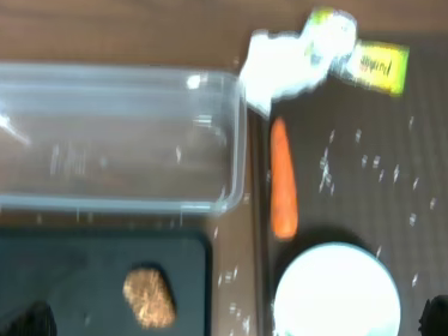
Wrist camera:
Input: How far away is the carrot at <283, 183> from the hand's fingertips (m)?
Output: 0.331
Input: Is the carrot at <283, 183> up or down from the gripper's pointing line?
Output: down
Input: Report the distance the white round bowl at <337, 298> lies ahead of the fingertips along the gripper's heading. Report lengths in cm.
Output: 23.8
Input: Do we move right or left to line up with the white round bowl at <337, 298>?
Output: right
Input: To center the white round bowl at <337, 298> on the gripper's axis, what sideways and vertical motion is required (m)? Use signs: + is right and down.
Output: 0.101, 0.217
